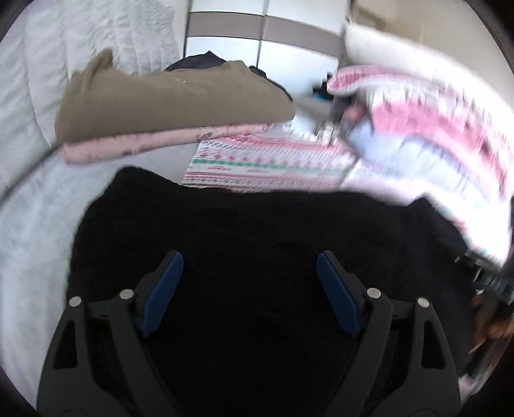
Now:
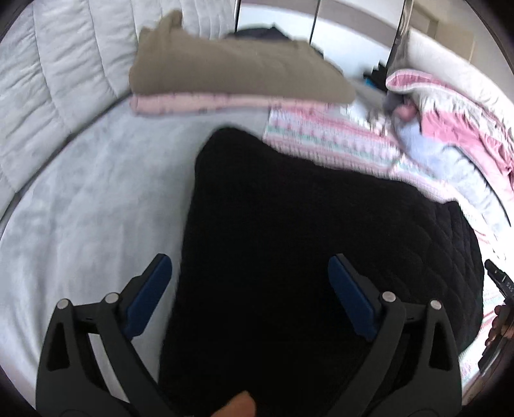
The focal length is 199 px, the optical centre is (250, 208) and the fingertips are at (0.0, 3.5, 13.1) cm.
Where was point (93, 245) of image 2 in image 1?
[27, 300]
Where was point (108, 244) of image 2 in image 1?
[37, 299]
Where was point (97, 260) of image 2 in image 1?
[31, 314]
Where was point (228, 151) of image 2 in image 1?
[123, 193]
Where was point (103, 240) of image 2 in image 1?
[34, 295]
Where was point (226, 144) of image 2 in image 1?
[121, 186]
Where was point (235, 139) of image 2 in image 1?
[132, 179]
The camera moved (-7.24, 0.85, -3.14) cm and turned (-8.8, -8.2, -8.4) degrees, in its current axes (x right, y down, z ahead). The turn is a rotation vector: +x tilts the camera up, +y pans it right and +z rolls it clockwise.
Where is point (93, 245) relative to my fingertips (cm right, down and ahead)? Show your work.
In image 1: (27, 300)
Lens distortion: too large to triangulate
Depth ~ 16.1 cm
Right of the camera ~ -16.7 cm
Down from the camera ~ 4.0 cm
From the fingertips = (right, down, depth) - fingertips = (-16.7, 4.0, 16.1) - (0.0, 3.5, 13.1) = (-16.7, 0.5, 3.0) cm
Would the fingertips close on that exact spot? no
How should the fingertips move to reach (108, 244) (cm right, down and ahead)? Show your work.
In image 1: (37, 299)
Lens distortion: too large to triangulate
Depth ~ 16.6 cm
Right of the camera ~ -14.8 cm
Down from the camera ~ 3.7 cm
From the fingertips = (right, down, depth) - fingertips = (-14.8, 3.7, 16.6) - (0.0, 3.5, 13.1) = (-14.8, 0.2, 3.5) cm
Would the fingertips close on that exact spot? no
